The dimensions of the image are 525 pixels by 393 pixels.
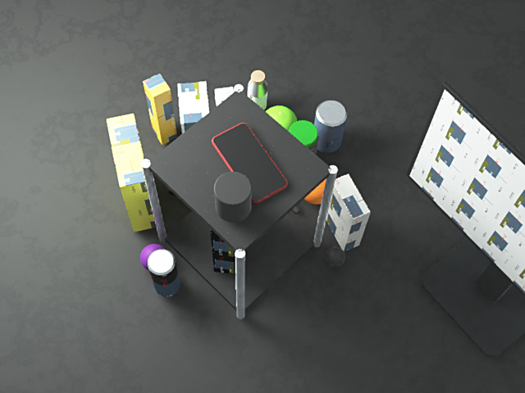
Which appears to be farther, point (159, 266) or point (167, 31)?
point (167, 31)

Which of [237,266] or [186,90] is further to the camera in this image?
[186,90]

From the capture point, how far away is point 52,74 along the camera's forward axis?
185.0cm

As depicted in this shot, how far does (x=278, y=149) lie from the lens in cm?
139.1

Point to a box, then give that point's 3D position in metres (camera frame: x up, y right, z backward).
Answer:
[130,170], at (0.049, -0.249, -1.503)

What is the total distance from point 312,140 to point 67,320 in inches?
24.22

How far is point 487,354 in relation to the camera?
5.154 feet

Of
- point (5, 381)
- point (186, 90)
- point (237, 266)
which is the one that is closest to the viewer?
point (237, 266)

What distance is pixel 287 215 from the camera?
1687mm

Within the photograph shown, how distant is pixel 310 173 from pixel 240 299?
0.288m

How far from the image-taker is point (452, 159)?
1409 millimetres

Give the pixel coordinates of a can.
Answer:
(330, 125)

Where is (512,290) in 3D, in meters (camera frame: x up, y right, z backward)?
(-0.193, 0.513, -1.629)

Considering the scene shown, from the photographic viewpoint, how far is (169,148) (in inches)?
54.60

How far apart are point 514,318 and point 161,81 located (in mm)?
863

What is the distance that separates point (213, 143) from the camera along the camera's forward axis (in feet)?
4.543

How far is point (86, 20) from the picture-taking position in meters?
1.920

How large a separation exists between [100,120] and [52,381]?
59.2cm

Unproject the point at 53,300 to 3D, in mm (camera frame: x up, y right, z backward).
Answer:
(-210, -423, -1608)
